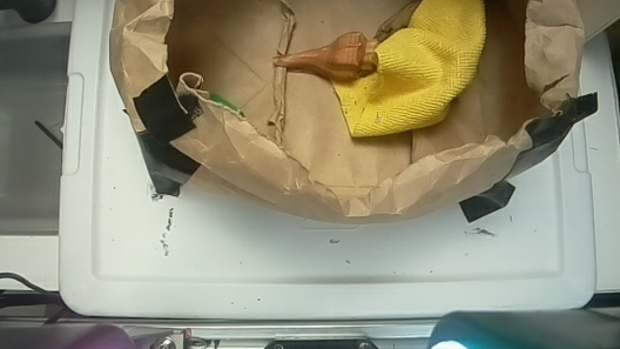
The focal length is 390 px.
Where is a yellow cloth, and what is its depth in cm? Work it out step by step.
Pixel: (430, 59)
Endpoints: (353, 136), (483, 3)
Apparent size = √((483 − 353)² + (136 − 3)²) = 186 px
Real size ≈ 12.6 cm
Depth = focal length × real size ÷ apparent size = 390 × 12.6 ÷ 186 = 26.4 cm
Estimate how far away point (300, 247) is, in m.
0.292
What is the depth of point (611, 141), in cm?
29.0
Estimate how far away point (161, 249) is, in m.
0.295
